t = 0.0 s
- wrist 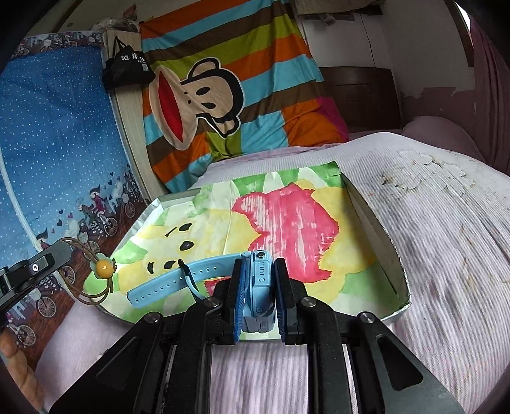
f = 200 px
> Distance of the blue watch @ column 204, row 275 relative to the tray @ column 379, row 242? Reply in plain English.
The vector from the tray @ column 379, row 242 to the blue watch @ column 204, row 275 has a length of 7.1in.
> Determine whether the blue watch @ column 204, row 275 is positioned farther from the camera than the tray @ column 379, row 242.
no
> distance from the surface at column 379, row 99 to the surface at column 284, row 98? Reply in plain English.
Going straight from the surface at column 379, row 99 to the surface at column 284, row 98 covers 30.7in.
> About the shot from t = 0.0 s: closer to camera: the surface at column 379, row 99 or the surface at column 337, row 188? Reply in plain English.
Between the surface at column 379, row 99 and the surface at column 337, row 188, the lens is nearest to the surface at column 337, row 188.
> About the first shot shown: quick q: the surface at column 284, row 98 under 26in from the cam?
no
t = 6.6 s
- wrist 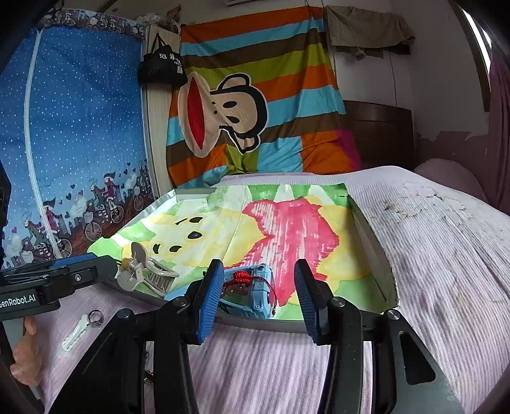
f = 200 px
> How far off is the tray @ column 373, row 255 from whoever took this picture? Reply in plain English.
The tray @ column 373, row 255 lies at roughly 7.9in from the camera.
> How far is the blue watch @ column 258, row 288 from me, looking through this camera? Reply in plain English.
Along the camera's viewing axis, the blue watch @ column 258, row 288 is 5.7in out.
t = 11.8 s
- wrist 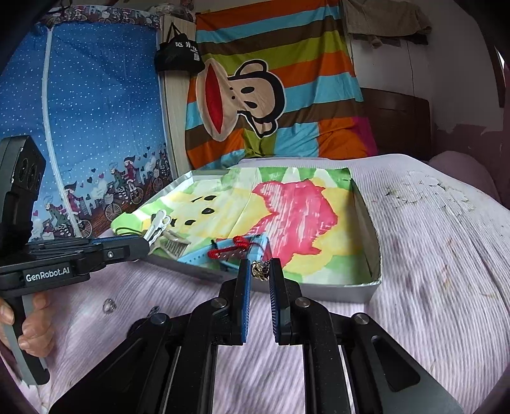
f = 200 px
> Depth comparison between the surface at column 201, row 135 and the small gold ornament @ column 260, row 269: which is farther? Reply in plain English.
Measured from the camera, the farther of the surface at column 201, row 135 and the small gold ornament @ column 260, row 269 is the surface at column 201, row 135.
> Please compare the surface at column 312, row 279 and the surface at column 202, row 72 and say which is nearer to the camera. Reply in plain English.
Looking at the surface at column 312, row 279 and the surface at column 202, row 72, the camera sits closer to the surface at column 312, row 279.
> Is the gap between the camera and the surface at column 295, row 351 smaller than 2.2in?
no
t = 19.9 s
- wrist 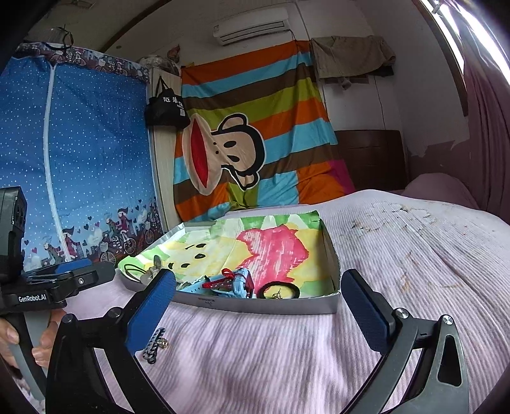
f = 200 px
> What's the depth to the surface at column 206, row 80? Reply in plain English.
Seen from the camera, the surface at column 206, row 80 lies at a depth of 57.5in.
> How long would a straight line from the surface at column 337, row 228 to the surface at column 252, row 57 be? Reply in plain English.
The segment joining the surface at column 337, row 228 and the surface at column 252, row 57 has a length of 71.5in.
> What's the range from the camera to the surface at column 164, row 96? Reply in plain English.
In camera coordinates, the surface at column 164, row 96 has a depth of 42.9in.
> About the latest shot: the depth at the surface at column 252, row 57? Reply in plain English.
The surface at column 252, row 57 sits 54.7in from the camera.
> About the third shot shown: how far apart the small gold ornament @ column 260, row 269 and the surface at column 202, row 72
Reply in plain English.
The Euclidean distance from the small gold ornament @ column 260, row 269 to the surface at column 202, row 72 measures 61.8in.
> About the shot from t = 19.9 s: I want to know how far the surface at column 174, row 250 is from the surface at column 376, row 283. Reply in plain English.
In the real scene, the surface at column 174, row 250 and the surface at column 376, row 283 are separated by 15.2in, point to point.
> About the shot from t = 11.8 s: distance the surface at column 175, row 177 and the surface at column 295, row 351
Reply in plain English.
From the surface at column 175, row 177 to the surface at column 295, row 351 it is 54.4in.
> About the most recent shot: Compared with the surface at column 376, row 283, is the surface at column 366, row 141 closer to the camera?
no
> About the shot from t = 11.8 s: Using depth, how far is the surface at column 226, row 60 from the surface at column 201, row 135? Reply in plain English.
The real-world distance between the surface at column 226, row 60 and the surface at column 201, row 135 is approximately 26.8in.
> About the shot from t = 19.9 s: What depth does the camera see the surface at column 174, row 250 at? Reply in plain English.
The surface at column 174, row 250 has a depth from the camera of 15.8in.
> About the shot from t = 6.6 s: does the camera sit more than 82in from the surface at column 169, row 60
no
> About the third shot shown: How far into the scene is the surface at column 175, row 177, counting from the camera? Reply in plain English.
The depth of the surface at column 175, row 177 is 51.4in.
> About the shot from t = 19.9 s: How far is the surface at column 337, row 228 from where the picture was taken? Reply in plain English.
The surface at column 337, row 228 appears at a camera distance of 15.5in.
